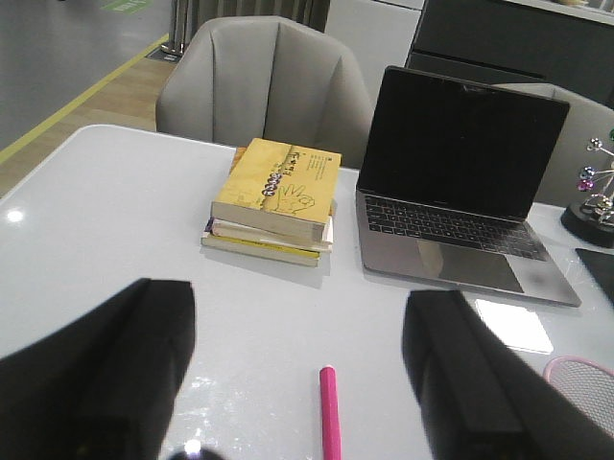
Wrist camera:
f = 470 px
3D distance between the spot at pixel (388, 156) and the spot at pixel (533, 262): 272 millimeters.
depth at the spot at pixel (306, 117): 1105 millimeters.
camera depth of the spot at pixel (39, 183): 651 millimeters.
line length the spot at pixel (66, 361) to the spot at pixel (552, 423): 72 millimeters.
measured depth of the spot at pixel (66, 361): 74 millimeters.
depth at the spot at pixel (319, 210): 601 millimeters.
the spot at pixel (552, 423)-the spot at pixel (388, 156) closer to camera: The spot at pixel (552, 423).
sensor-to-spot at pixel (533, 262) distance: 710 millimeters.
